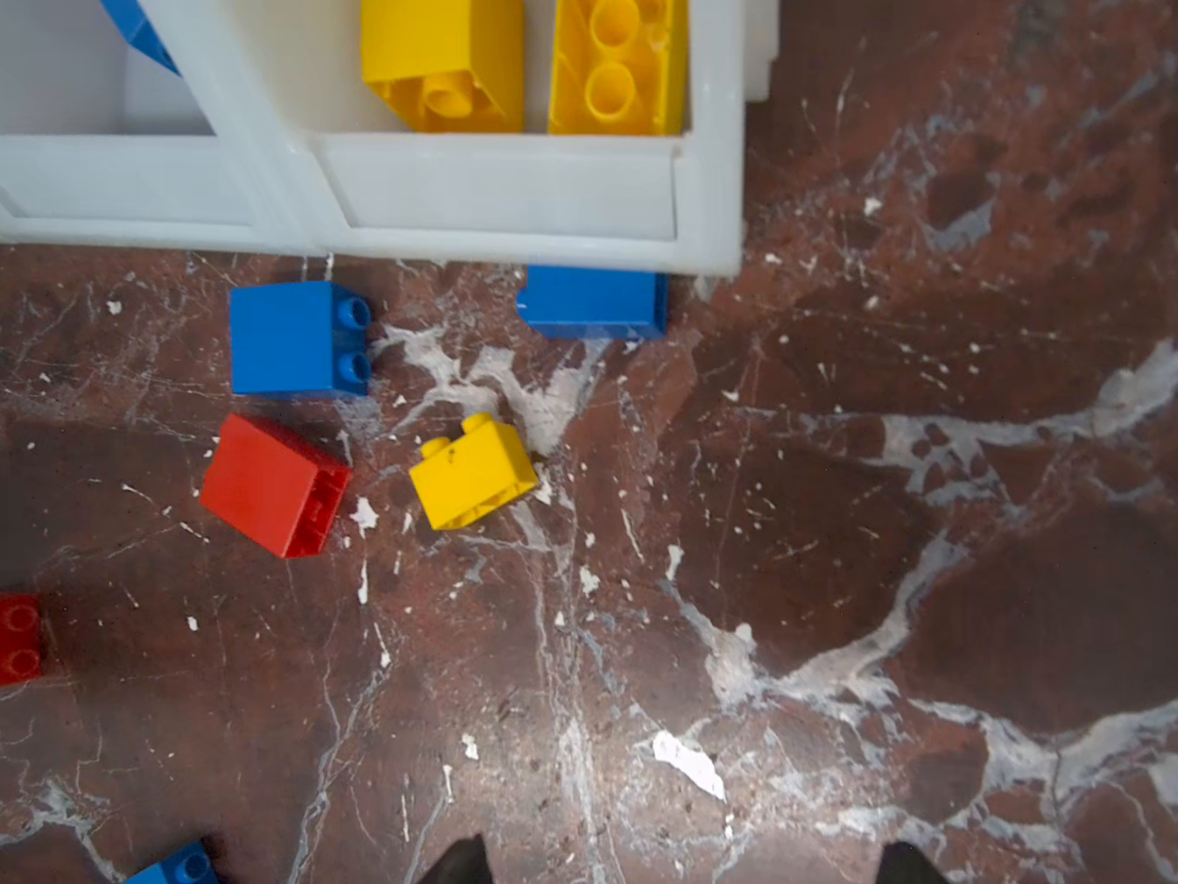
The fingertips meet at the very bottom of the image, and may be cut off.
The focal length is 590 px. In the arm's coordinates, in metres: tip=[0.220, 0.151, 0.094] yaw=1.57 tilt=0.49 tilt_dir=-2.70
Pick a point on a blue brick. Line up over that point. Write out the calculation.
Blue brick: at (296, 326)
Going straight down, the gripper lands at: (735, 698)
Offset right in the image: about -0.136 m
Offset up in the image: about 0.109 m
Image right, in the arm's axes = (cos(yaw), sin(yaw)) = (cos(1.57), sin(1.57)) = (0.001, 1.000)
Image up, in the arm's axes = (-sin(yaw), cos(yaw)) = (-1.000, 0.001)
Move = offset right * image right + offset up * image up = -0.136 * (0.001, 1.000) + 0.109 * (-1.000, 0.001) = (-0.109, -0.136) m
Goal = tip + move = (0.220, 0.151) + (-0.109, -0.136) = (0.111, 0.015) m
Distance to move = sqrt((-0.109)^2 + (-0.136)^2) = 0.174 m
Lined up already (within 0.02 m)? 0.174 >= 0.02, so no
